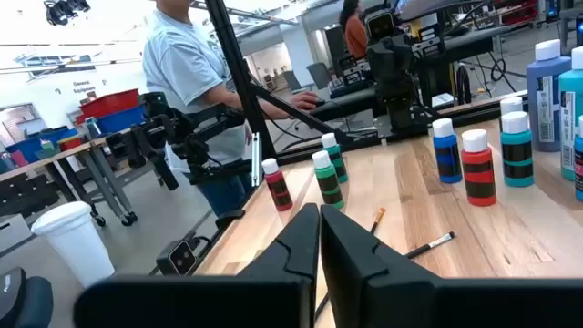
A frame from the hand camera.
Suppose someone insists the white cap near (475, 137) is not closer to the camera than the red bottle near (274, 176). Are they right or wrong?
Wrong.
Tapping the red bottle near (274, 176) on its right side as the camera sees it: will that move the red bottle near (274, 176) away from the tall blue bottle near (444, 135)?
Yes.
Looking through the camera, which side of the white cap near (475, 137) does the red bottle near (274, 176) sit on, left or right?
Left.
To centre the tall blue bottle near (444, 135) in the shot, which way should the camera pan, left or right?
Right.
